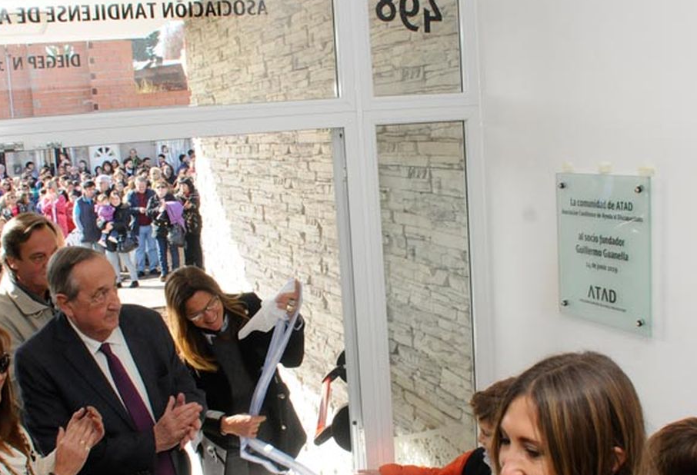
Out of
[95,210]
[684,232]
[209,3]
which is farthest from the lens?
[95,210]

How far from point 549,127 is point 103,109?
1.38m

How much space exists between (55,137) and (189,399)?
104 centimetres

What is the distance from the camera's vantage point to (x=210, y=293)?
3.25 metres

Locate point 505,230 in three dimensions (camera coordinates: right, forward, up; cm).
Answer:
(55, 299, 2)

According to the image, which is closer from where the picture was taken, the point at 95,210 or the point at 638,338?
the point at 638,338

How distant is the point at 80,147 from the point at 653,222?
1703 mm

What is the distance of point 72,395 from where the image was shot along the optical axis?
2.74 m

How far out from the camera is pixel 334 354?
3356mm

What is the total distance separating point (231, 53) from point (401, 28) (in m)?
0.60

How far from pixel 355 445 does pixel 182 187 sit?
1.28 metres

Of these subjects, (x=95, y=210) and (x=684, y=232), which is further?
(x=95, y=210)

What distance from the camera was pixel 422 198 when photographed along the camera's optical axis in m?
3.13

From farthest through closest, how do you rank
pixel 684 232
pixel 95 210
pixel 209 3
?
pixel 95 210 → pixel 209 3 → pixel 684 232

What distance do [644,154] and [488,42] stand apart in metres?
0.85

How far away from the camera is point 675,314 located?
89.3 inches

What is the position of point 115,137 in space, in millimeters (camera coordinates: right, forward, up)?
(-720, 2660, 307)

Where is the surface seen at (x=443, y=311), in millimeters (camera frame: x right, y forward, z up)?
(354, 3185, -278)

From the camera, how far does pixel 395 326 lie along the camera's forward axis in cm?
311

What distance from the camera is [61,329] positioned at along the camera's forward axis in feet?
9.17

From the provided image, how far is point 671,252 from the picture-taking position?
226 centimetres

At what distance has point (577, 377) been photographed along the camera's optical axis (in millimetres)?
1538

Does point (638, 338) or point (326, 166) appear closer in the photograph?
point (638, 338)
